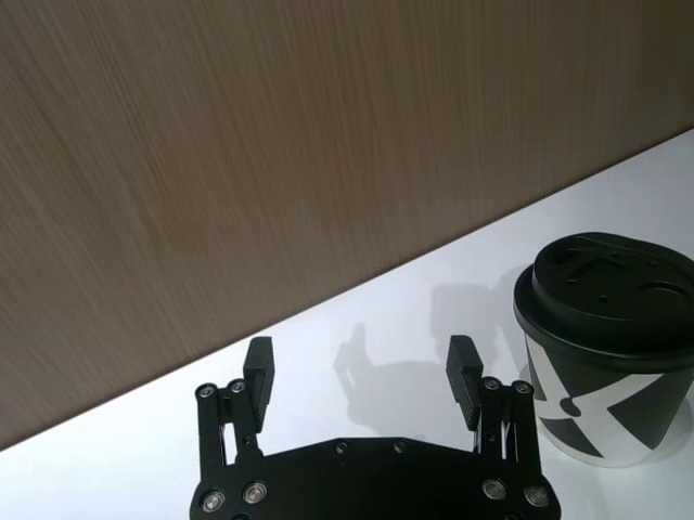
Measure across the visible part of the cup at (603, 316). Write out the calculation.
True span ≈ 12.4 cm
Endpoints: (603, 233), (603, 466)
Span in pixels = 466 − 233 = 233 px
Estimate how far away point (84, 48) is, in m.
0.26
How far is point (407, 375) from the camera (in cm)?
31.6
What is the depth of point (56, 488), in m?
0.29
